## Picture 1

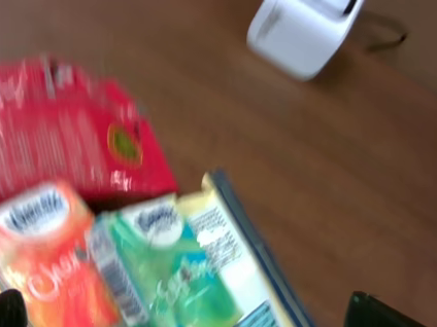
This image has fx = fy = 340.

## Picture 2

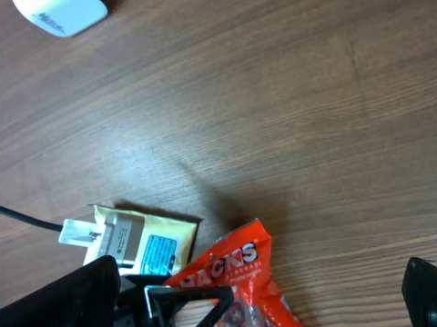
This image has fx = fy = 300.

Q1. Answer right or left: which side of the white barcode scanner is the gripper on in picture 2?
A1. Right

